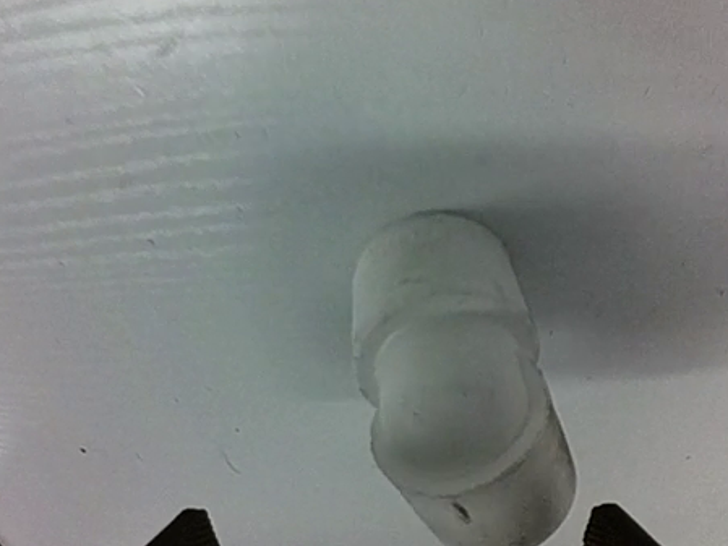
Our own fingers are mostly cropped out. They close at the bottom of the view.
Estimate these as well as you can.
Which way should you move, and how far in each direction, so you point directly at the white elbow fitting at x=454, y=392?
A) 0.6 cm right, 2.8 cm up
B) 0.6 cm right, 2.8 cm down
A)
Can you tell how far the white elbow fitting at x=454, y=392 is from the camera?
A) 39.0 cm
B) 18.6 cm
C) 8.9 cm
C)
